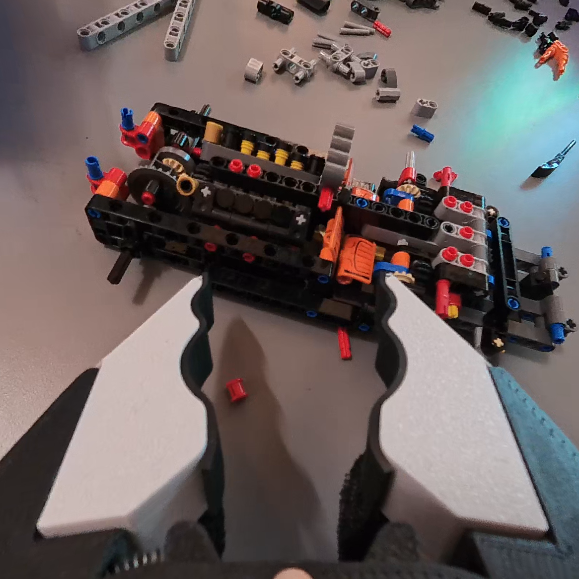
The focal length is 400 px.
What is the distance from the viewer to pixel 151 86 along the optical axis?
9.51 inches

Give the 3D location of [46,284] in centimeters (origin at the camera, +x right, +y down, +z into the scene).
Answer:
(-10.1, -0.1, 16.9)

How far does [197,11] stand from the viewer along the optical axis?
0.29 m

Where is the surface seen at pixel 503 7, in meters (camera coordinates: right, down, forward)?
(0.200, -0.260, 0.392)

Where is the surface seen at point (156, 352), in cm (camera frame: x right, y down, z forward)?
(-3.2, 1.6, 9.5)

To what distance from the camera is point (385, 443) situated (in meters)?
0.07

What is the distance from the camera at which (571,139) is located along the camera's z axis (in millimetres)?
308

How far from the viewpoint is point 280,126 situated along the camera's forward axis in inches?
9.75

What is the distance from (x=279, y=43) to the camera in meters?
0.29

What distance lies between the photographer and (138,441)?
7.2 centimetres

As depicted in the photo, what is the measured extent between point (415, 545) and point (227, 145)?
171 mm

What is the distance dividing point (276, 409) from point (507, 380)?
0.321 feet

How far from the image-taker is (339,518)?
0.476 ft

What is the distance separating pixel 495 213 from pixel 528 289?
0.04 meters

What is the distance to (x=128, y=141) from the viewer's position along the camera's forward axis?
0.20 metres
